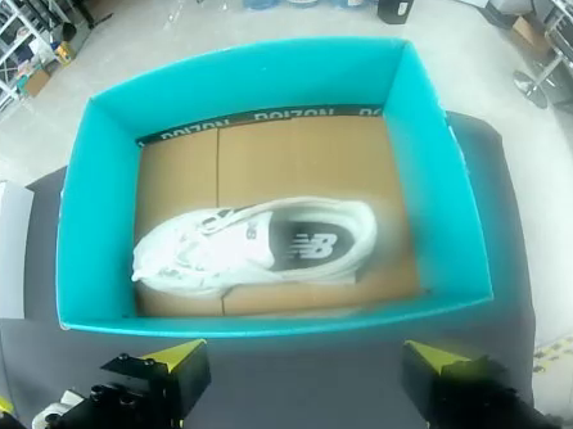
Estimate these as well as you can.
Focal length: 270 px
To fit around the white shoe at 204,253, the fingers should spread 7.2 cm.
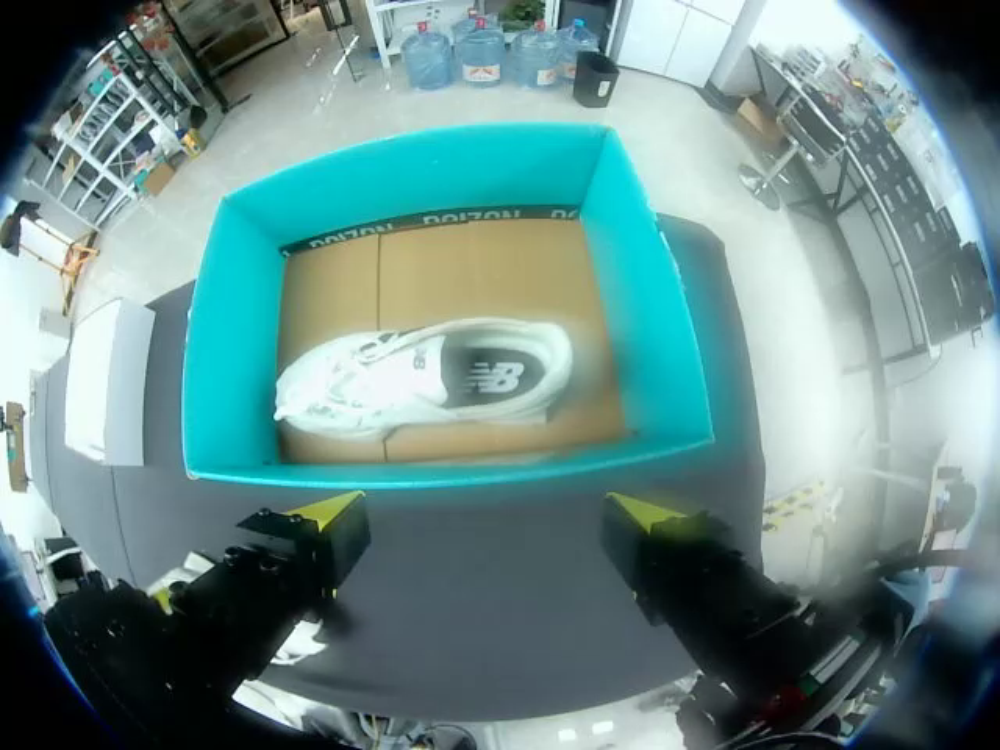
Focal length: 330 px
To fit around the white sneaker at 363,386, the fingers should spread 7.0 cm.
